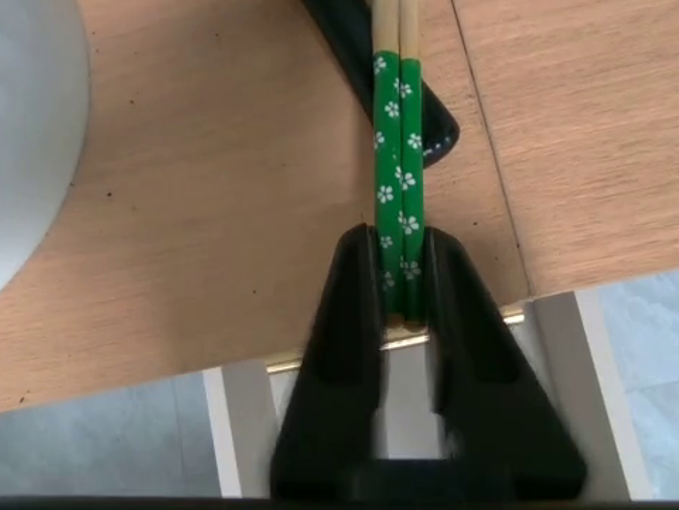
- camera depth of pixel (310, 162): 135 mm
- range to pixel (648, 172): 120 mm
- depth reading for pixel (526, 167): 125 mm
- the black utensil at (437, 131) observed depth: 127 mm
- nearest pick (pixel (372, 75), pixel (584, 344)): pixel (372, 75)
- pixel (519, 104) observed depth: 128 mm
